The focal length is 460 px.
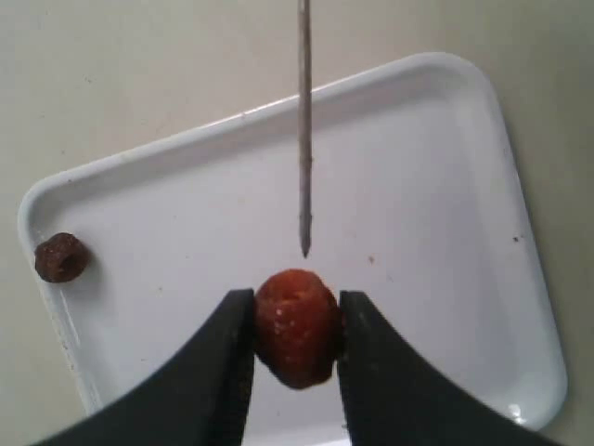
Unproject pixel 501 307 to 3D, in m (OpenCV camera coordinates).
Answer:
(0.101, 0.051, 0.227)

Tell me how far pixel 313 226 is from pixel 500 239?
0.091 m

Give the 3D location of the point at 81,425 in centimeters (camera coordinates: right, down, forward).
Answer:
(-2.9, 3.0, 6.3)

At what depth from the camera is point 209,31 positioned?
0.231 metres

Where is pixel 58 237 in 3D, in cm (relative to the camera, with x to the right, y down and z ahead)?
(-12.8, 1.9, 24.9)

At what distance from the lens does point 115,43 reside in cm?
24.0

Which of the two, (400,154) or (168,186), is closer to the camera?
(400,154)

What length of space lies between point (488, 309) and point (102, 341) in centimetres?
21.5

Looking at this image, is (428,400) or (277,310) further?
(277,310)

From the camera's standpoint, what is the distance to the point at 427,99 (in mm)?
218

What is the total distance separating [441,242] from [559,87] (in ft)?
0.286

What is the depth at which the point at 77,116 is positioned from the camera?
0.251 m

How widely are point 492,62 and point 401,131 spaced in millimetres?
50

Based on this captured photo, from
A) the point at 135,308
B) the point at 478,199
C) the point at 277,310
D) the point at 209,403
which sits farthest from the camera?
the point at 135,308

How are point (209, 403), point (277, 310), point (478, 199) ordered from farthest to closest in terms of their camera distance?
point (478, 199), point (277, 310), point (209, 403)

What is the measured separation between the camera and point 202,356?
0.273ft

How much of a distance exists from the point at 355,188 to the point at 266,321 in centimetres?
13.6

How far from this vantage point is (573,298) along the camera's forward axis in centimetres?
22.1

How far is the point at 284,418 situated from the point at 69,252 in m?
0.150

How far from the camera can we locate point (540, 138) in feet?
0.696

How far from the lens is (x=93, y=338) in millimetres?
271

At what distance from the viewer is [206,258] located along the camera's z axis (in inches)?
9.88
